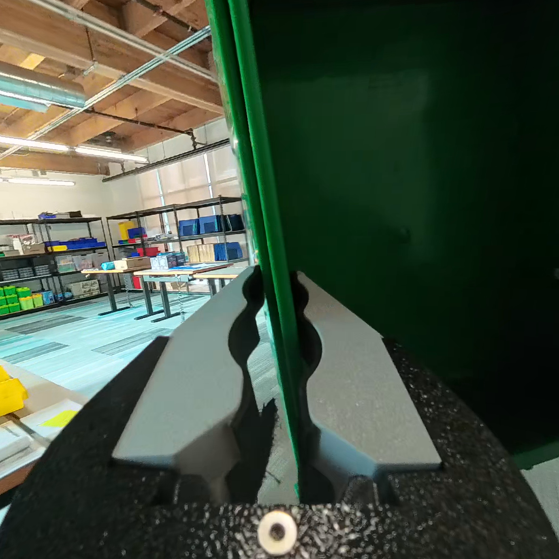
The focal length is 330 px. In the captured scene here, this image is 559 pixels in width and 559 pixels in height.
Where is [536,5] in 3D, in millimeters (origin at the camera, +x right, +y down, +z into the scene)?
(148, -156, 205)

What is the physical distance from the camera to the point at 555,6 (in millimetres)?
198

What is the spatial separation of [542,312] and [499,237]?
0.196 feet

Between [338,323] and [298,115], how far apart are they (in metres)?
0.136

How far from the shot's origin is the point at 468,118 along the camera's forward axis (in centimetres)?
21.3

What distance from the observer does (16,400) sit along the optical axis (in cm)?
95.1

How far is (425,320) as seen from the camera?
0.698ft

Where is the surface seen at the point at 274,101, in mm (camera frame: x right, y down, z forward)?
(-3, -94, 185)

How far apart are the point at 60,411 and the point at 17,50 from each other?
4624 millimetres

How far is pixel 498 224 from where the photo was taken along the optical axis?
0.222m

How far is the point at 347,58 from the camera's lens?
0.193m

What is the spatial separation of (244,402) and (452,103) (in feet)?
0.729

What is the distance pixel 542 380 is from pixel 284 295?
0.224 metres

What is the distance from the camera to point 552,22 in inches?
7.91

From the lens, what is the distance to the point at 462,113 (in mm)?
212

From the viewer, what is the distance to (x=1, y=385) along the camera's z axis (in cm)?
92.6

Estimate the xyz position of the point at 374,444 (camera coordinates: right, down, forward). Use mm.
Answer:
(19, 34, 64)
